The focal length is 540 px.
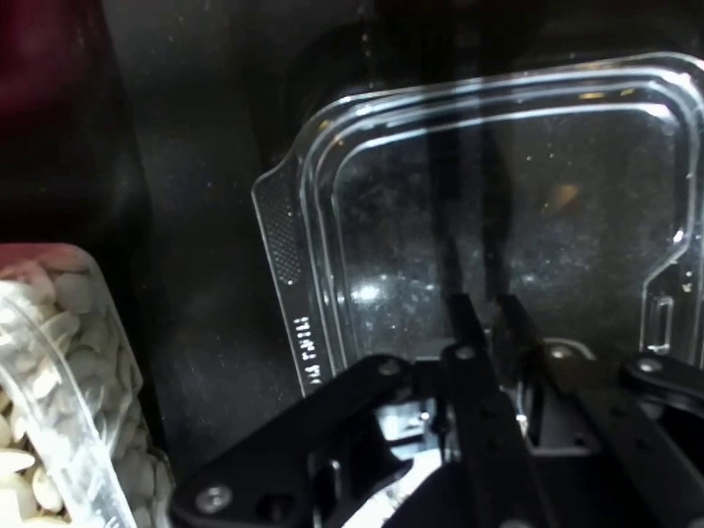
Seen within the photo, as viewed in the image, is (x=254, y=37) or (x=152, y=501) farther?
(x=152, y=501)

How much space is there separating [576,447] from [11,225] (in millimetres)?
173

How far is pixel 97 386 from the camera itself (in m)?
0.16

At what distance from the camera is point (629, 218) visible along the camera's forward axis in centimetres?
16.3

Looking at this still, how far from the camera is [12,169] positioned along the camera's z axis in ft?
0.55

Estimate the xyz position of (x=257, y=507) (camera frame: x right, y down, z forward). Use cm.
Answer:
(-1.4, 3.7, 8.4)

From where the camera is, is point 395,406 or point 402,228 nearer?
point 395,406

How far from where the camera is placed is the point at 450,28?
14.4 centimetres

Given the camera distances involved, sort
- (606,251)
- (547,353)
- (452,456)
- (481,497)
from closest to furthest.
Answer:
(481,497) < (452,456) < (547,353) < (606,251)

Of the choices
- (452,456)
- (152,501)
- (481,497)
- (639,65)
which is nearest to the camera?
(481,497)

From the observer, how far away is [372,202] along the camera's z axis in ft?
0.54

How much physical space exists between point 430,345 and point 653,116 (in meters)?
0.10

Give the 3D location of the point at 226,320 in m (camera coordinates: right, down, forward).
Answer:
(-0.042, 0.019, 0.185)

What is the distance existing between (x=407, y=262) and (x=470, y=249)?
21 millimetres

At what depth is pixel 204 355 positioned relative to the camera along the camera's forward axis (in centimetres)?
19.1

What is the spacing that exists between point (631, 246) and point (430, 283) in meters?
0.07

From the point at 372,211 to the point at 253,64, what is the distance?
0.176ft

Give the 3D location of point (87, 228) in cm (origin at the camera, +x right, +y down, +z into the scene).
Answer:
(-8.2, -1.1, 17.4)

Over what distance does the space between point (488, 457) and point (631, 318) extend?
0.392 ft

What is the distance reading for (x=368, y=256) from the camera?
0.17 m

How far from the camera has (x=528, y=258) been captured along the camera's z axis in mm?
170

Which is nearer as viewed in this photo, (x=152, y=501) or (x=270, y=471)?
(x=270, y=471)

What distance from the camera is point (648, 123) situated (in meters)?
0.15
